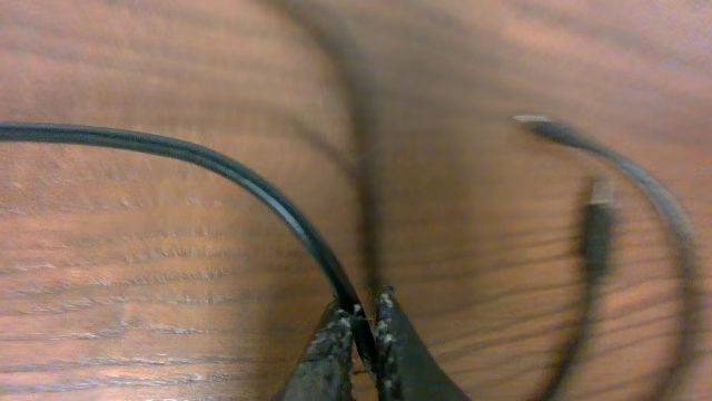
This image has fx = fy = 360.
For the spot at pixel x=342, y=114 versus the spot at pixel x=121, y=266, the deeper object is the spot at pixel x=342, y=114.
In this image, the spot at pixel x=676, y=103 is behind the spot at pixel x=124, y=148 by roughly 7 cm.
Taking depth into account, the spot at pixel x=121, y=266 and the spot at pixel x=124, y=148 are 4 cm apart.
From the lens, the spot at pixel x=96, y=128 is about 12 cm away.
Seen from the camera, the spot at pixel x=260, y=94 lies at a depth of 14 cm.
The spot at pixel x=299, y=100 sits 14 cm from the camera.
